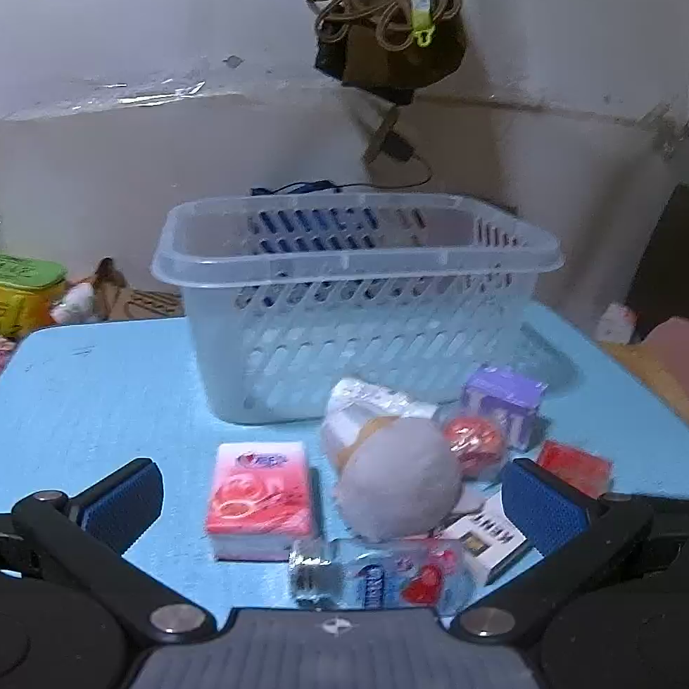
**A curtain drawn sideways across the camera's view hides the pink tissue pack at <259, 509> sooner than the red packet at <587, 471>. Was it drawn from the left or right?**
left

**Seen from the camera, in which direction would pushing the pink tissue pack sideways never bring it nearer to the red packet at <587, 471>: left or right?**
left

